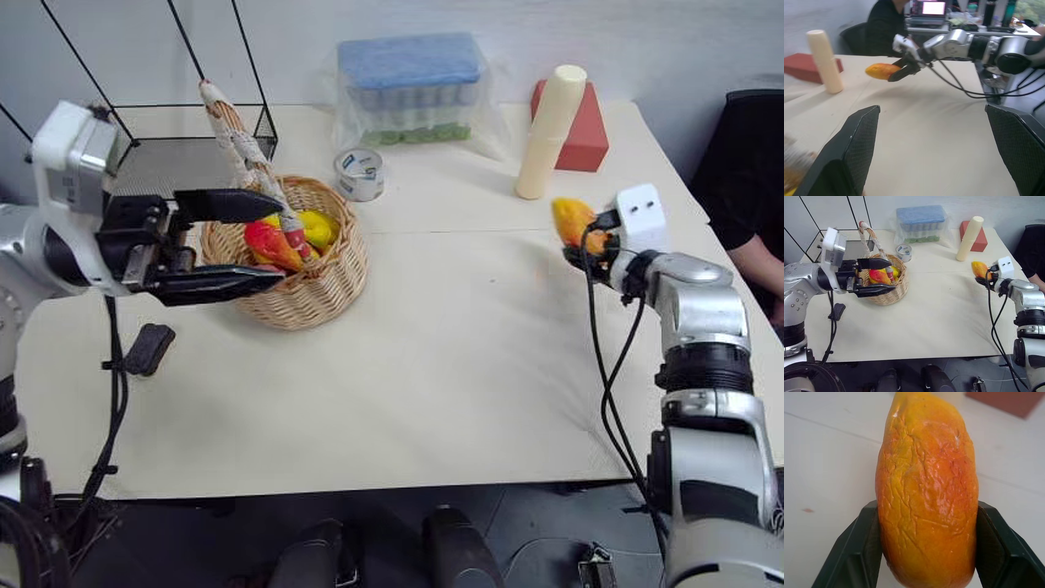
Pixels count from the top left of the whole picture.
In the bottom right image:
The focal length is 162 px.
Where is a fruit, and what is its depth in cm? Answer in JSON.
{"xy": [926, 494], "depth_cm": 6.1}
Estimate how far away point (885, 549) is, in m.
0.068
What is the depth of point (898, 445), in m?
0.071
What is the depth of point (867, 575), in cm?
5.8
